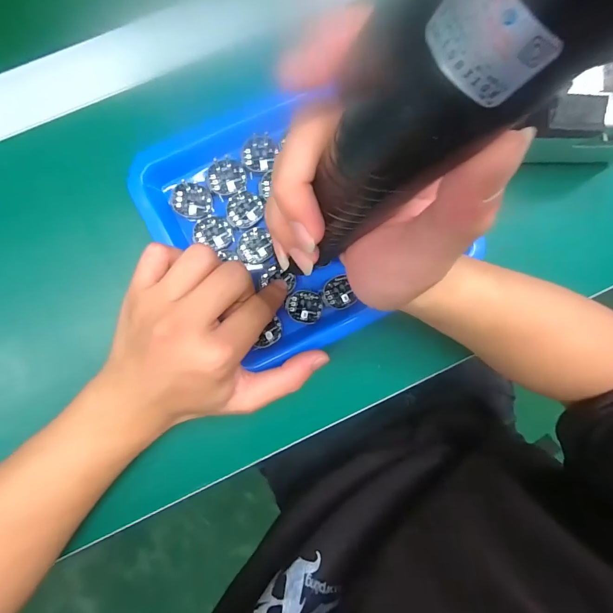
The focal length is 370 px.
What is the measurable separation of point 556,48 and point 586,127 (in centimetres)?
21.9

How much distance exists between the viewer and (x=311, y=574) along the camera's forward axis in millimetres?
261

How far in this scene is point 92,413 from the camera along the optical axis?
238 millimetres

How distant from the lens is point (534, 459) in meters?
0.349

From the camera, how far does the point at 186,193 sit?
0.883 feet

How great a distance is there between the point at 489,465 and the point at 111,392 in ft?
1.070

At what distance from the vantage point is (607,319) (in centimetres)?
26.8

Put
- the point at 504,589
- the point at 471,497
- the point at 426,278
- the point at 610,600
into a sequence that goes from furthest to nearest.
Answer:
the point at 471,497
the point at 504,589
the point at 610,600
the point at 426,278

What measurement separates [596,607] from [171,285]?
270mm

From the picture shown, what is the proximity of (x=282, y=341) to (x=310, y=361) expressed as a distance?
44 millimetres

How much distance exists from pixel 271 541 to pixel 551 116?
37.0 cm

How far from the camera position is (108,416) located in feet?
0.779

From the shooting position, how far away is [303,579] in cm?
25.6

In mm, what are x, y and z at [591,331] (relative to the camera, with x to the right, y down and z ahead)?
(201, 18, 262)

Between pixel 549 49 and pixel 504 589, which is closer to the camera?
pixel 549 49

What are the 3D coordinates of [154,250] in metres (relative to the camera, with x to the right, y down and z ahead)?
(-0.088, -0.032, 0.216)

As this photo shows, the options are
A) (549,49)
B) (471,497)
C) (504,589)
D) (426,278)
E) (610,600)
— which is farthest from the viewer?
(471,497)

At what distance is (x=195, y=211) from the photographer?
27.2 centimetres

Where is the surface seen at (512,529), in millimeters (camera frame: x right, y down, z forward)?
(132, 143, 237)

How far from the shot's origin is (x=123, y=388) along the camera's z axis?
0.761ft

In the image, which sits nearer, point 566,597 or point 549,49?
point 549,49

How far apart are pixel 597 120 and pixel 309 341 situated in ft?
0.756

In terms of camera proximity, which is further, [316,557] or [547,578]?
[316,557]
